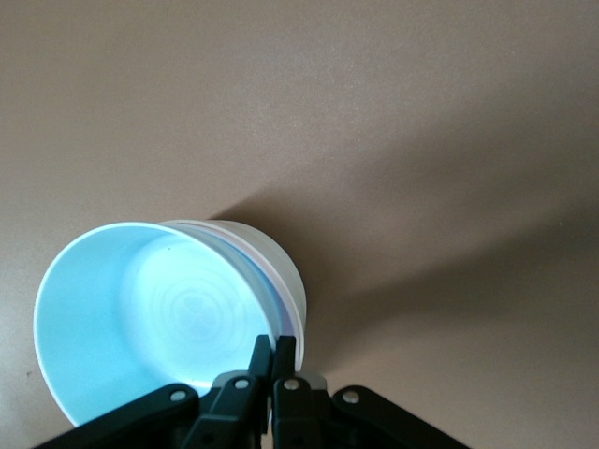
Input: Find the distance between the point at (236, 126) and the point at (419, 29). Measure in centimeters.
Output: Roughly 10.8 centimetres.
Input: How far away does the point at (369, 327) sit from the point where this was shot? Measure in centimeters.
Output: 21.4 centimetres, roughly.
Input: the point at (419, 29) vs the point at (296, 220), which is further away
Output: The point at (296, 220) is farther.
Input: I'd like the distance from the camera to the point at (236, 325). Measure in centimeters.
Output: I'd estimate 18.8 centimetres.
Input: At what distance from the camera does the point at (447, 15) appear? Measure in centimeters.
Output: Maybe 16.7 centimetres.
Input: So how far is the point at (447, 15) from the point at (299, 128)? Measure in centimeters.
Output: Roughly 8.9 centimetres.
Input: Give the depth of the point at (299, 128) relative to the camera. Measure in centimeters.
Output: Around 20.0 centimetres.
